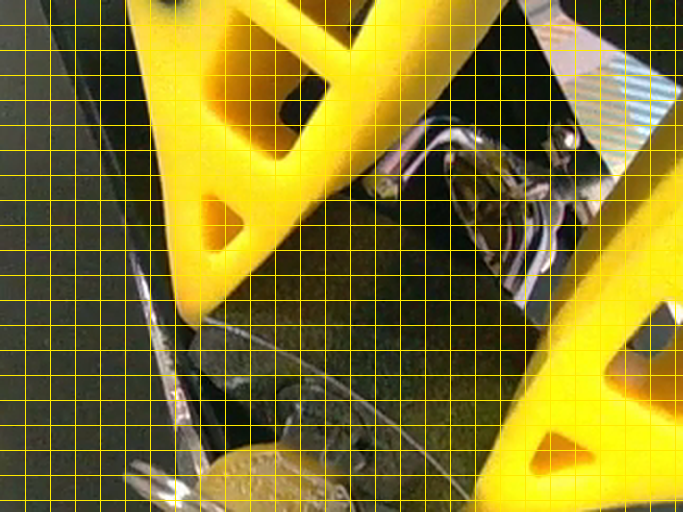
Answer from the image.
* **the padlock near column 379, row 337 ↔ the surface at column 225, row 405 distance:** 21mm.
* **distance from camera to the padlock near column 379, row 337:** 83mm.
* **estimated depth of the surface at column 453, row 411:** 82mm.
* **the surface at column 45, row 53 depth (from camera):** 104mm.
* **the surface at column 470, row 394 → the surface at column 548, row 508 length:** 13mm.
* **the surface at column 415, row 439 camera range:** 80mm.
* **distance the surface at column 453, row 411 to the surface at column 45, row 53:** 67mm.
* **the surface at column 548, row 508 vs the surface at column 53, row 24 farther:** The surface at column 53, row 24.
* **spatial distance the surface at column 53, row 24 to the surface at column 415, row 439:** 66mm.
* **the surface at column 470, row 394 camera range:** 83mm.
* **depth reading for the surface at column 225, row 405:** 93mm.
